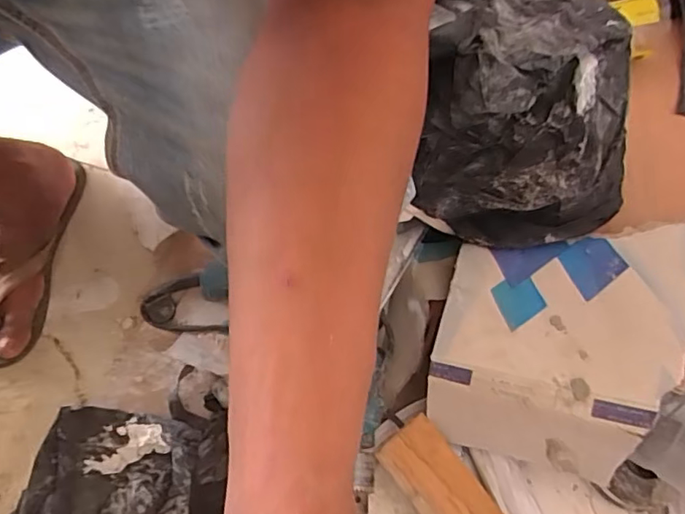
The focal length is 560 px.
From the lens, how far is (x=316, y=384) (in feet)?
0.682

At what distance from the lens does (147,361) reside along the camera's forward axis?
1.913 feet

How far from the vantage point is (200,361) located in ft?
1.871

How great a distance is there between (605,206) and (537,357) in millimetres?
161

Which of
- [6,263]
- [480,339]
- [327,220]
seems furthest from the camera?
[6,263]

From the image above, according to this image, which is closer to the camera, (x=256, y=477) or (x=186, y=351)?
(x=256, y=477)

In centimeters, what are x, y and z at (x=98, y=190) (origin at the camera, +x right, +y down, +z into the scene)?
(-29.3, -7.8, 67.7)

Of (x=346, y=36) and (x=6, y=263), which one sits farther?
(x=6, y=263)

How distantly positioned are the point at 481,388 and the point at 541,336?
0.070 metres

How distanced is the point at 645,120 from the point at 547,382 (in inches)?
14.44

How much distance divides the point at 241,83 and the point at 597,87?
329 mm

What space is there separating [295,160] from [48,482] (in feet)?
1.442

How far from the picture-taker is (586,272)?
20.03 inches

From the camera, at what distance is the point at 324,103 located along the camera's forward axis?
0.241m

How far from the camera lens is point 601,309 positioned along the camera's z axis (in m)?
0.483

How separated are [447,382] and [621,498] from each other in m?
0.198

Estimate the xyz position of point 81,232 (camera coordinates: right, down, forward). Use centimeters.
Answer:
(-30.4, -2.7, 65.5)

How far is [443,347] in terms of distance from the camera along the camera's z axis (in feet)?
1.578

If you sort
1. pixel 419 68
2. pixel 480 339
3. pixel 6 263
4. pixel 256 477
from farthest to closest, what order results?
pixel 6 263, pixel 480 339, pixel 419 68, pixel 256 477

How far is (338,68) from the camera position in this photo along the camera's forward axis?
0.803ft

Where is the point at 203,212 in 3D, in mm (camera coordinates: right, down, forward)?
(-80, -25, 324)

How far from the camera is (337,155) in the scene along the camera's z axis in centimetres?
23.3

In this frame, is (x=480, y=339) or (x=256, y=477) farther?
(x=480, y=339)
